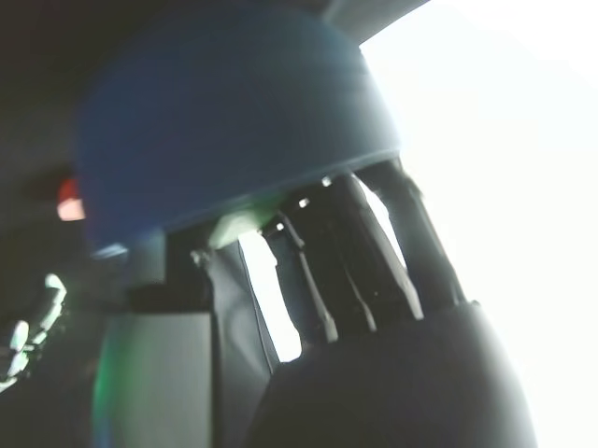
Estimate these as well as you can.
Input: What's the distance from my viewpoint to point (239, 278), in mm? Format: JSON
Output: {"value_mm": 630}
